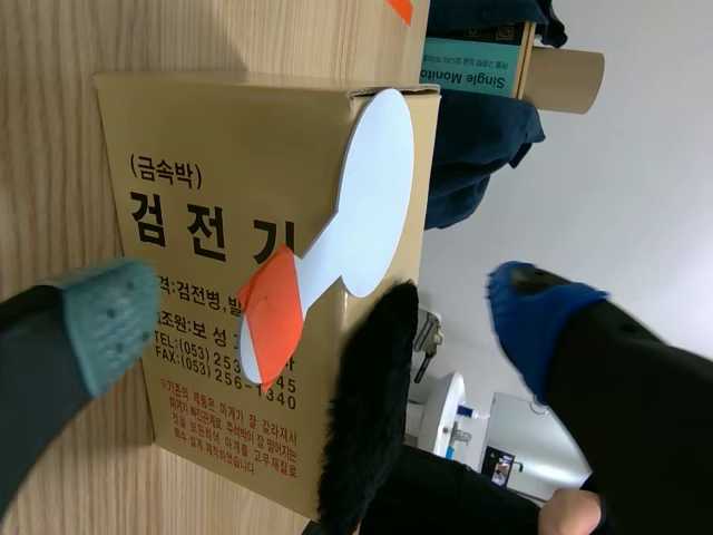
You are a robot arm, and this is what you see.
Which is at less depth: the spot at 45,51 or the spot at 510,416? Answer: The spot at 45,51, by the look of it.
How far away does the spot at 485,447 sit from the point where this was shot? [cm] Answer: Roughly 230 cm.
Camera distance of the spot at 589,449? [cm] Answer: Looks like 8 cm.
Which is the more faraway one, the spot at 295,55 or the spot at 514,425? Answer: The spot at 514,425 is the farther one.
depth from camera for the spot at 546,235
[cm] Answer: Its depth is about 143 cm.
How far apart are the spot at 510,416 and the spot at 514,425 in real space, point to point? [cm] Answer: roughly 5 cm
